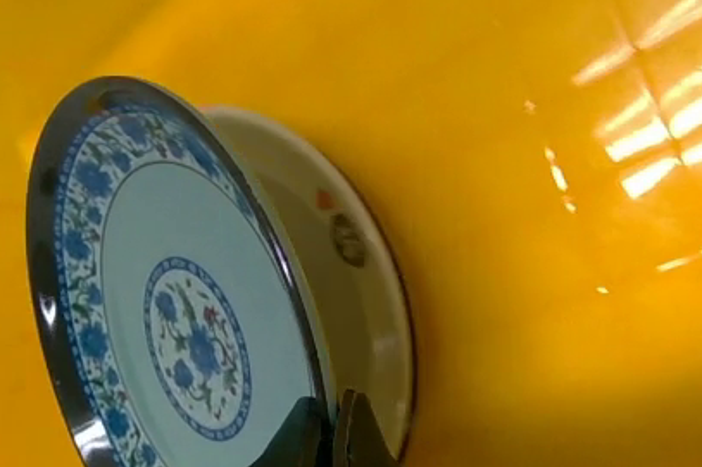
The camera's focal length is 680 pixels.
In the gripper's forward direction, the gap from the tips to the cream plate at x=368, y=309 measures 0.05 m.
